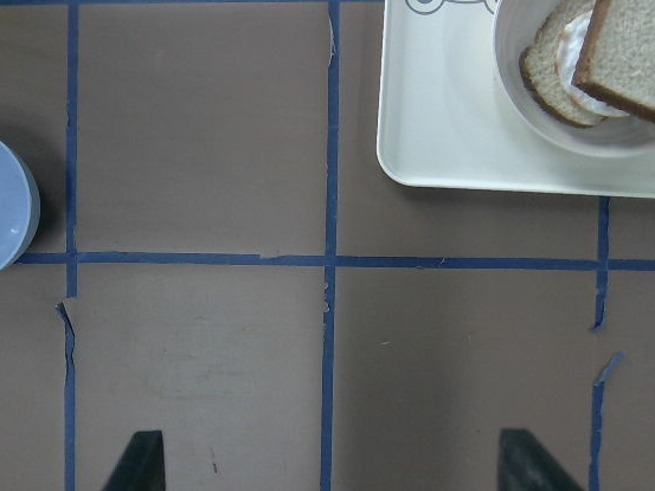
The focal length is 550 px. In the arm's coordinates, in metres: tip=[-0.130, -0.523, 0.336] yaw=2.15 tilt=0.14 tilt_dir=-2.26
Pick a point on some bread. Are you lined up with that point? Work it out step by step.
Bread: pixel (630, 33)
Where the gripper would land: (318, 319)
Gap right in the picture ≈ 0.255 m
Gap up in the picture ≈ 0.229 m
Picture right, in the arm's axes = (cos(yaw), sin(yaw)) = (cos(2.15), sin(2.15)) = (-0.547, 0.837)
Picture up, in the arm's axes = (-sin(yaw), cos(yaw)) = (-0.837, -0.547)
Move = gap right × picture right + gap up × picture up = 0.255 × (-0.547, 0.837) + 0.229 × (-0.837, -0.547) = (-0.331, 0.088) m
New position = tip + move = (-0.130, -0.523) + (-0.331, 0.088) = (-0.461, -0.435) m
Length of the move = √((-0.331)² + 0.088²) = 0.342 m
Lined up (within 0.02 m)? 0.342 ≥ 0.02, so no
